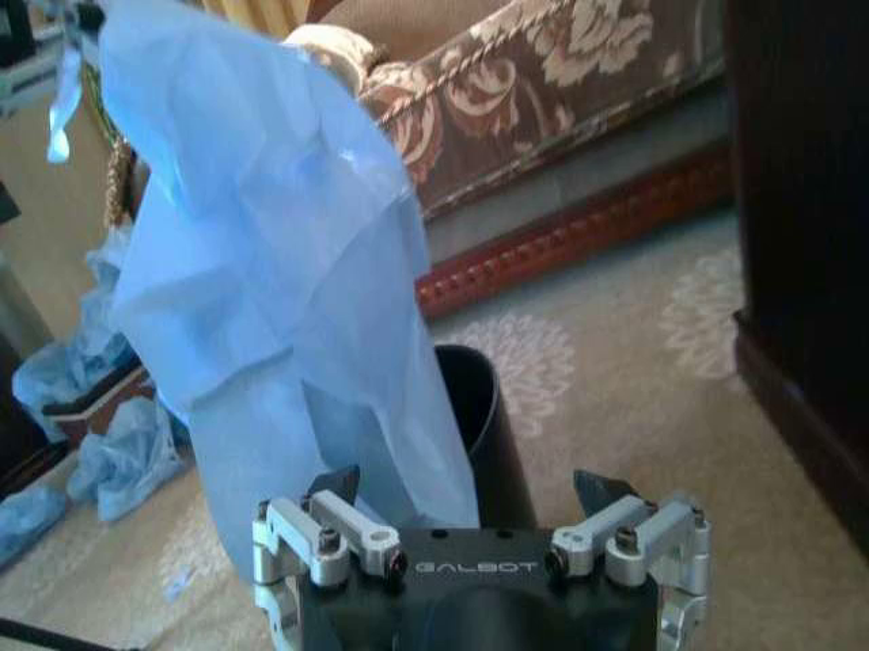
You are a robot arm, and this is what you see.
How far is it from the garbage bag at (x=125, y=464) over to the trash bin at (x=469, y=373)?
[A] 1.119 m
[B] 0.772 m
[A]
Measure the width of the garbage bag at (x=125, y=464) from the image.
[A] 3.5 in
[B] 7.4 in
[B]
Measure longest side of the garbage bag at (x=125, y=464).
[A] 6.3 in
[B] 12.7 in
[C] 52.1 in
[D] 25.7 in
[B]
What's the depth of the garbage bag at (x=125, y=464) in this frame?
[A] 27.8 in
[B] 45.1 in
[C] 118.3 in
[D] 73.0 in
[B]
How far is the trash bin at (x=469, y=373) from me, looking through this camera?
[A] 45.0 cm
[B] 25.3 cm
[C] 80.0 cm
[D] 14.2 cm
[A]
